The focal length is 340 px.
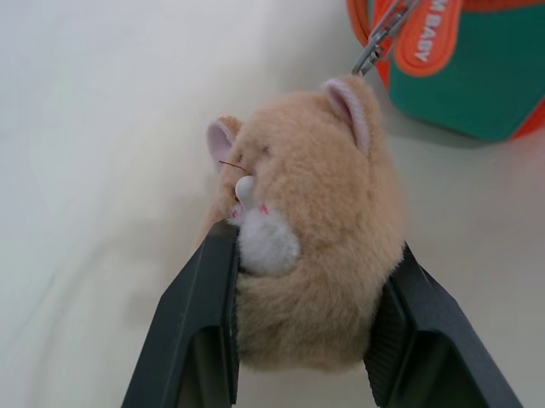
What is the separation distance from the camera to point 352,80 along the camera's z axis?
83 mm

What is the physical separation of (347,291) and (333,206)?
17 mm

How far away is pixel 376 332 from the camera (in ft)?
0.221

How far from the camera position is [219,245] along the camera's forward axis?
74 millimetres

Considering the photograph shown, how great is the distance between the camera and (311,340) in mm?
67

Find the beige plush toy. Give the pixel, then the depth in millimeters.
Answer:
(310, 256), 68 millimeters

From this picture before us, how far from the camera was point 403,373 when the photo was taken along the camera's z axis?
6.2cm

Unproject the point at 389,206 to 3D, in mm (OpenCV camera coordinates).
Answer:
(25, 0, 71)

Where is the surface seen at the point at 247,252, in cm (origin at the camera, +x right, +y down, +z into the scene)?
(-0.5, 1.0, 7.3)

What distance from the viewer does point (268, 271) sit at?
0.070 meters

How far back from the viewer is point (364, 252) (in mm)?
66

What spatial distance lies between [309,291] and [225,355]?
2.0 centimetres

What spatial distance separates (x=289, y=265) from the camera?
0.069 m

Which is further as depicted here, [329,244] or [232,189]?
[232,189]

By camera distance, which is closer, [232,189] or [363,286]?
[363,286]

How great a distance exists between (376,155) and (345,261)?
0.086 ft

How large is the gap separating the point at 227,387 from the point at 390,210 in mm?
49
